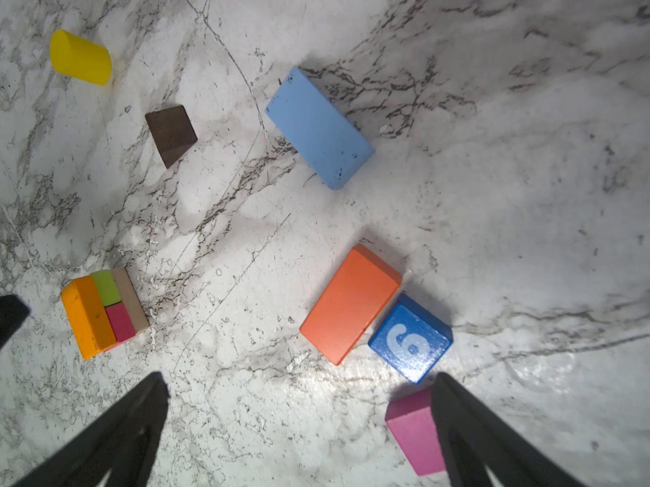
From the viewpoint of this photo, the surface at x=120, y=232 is 237 mm away.
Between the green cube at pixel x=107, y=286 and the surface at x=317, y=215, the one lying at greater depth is the green cube at pixel x=107, y=286.
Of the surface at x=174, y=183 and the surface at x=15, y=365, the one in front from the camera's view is the surface at x=174, y=183.
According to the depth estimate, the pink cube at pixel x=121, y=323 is 217 mm from the camera.
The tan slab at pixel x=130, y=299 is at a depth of 232 mm.
